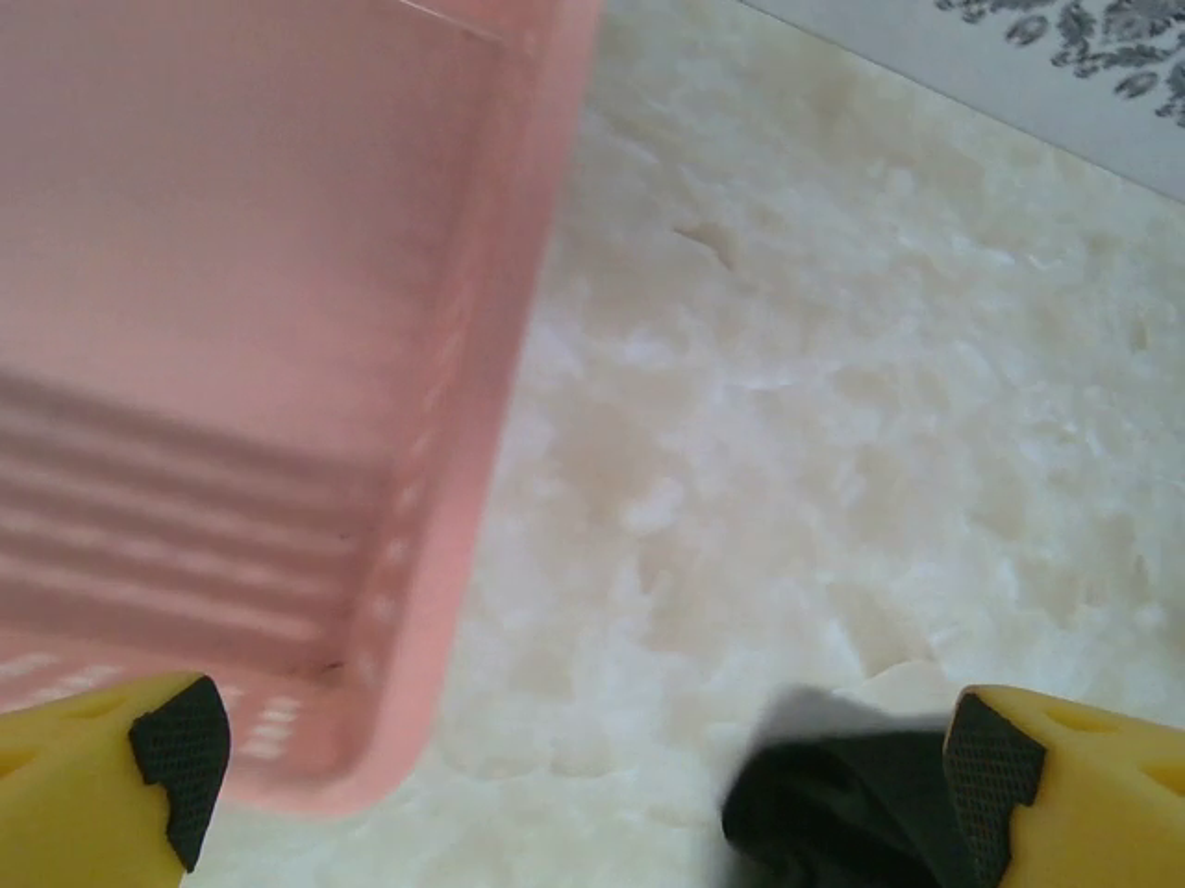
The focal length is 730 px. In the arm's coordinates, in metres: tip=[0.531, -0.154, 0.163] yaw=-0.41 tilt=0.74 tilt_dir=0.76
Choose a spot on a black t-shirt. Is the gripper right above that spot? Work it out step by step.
Black t-shirt: at (834, 814)
Going straight down, the gripper lands at: (429, 650)
Gap right in the image ≈ 0.136 m
Gap up in the image ≈ -0.055 m
Image right, in the arm's axes = (cos(yaw), sin(yaw)) = (cos(-0.41), sin(-0.41)) = (0.917, -0.399)
Image up, in the arm's axes = (-sin(yaw), cos(yaw)) = (0.399, 0.917)
Move = gap right × image right + gap up × image up = 0.136 × (0.917, -0.399) + (-0.055) × (0.399, 0.917) = (0.103, -0.105) m
New position = tip + move = (0.531, -0.154) + (0.103, -0.105) = (0.634, -0.259) m
Distance to move = √(0.103² + (-0.105)²) = 0.147 m
Lined up (within 0.02 m)? 0.147 ≥ 0.02, so no
